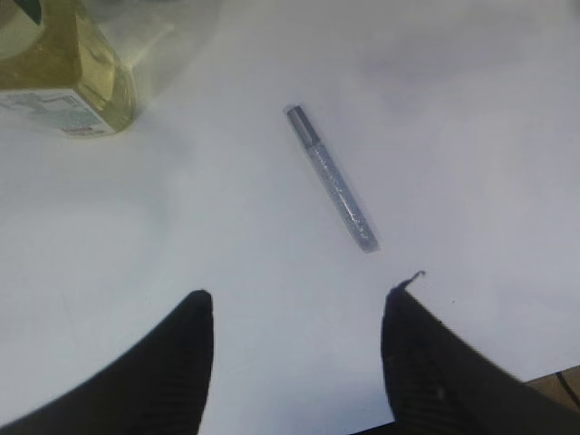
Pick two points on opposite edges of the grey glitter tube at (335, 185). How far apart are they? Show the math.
True span ≈ 13.1 cm
Edge pixels: (292, 107), (372, 251)
Span in pixels = √((372 − 292)² + (251 − 107)²) = 165 px
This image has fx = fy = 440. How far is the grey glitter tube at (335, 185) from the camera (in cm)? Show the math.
Distance = focal length × true span ÷ span in pixels = 440 × 13.1 ÷ 165 = 34.9 cm
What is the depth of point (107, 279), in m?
0.33
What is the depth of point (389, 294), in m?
0.36
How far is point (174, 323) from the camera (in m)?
0.10
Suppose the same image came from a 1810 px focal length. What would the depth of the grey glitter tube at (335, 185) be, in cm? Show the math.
Distance = focal length × true span ÷ span in pixels = 1810 × 13.1 ÷ 165 = 143.7 cm
